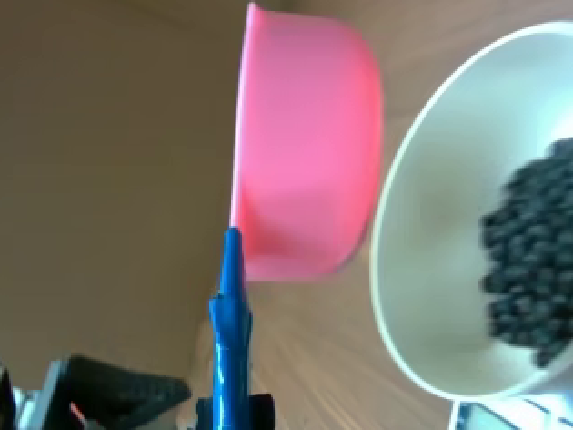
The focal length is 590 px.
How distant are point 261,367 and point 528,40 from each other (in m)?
0.544

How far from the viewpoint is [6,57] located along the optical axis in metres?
0.867

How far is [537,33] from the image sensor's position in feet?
0.857

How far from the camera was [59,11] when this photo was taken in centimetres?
88.6

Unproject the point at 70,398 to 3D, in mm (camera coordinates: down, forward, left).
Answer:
(112, 347, 133)

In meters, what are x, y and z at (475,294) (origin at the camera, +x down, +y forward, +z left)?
(0.045, 0.336, -0.105)

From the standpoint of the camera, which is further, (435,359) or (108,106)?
(108,106)

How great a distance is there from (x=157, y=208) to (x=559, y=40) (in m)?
0.792

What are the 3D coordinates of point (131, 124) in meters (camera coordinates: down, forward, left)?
(-0.144, 0.942, 0.250)

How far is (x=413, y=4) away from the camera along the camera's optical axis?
23.15 inches

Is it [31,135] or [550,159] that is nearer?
[550,159]

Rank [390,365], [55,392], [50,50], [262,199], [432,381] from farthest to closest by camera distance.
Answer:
[50,50] > [390,365] > [55,392] > [432,381] > [262,199]

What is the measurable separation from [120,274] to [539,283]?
2.602ft

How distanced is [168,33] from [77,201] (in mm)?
304

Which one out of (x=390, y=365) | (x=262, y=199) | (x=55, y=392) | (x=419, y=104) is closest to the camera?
(x=262, y=199)

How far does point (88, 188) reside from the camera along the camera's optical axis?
0.931 metres

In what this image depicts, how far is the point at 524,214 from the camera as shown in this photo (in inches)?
12.22

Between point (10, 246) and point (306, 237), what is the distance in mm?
881

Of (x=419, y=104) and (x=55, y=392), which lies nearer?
(x=55, y=392)

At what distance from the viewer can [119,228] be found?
0.957m

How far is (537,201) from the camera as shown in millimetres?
303

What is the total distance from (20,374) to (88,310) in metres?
0.151

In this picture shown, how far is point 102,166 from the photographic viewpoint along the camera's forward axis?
0.935 m
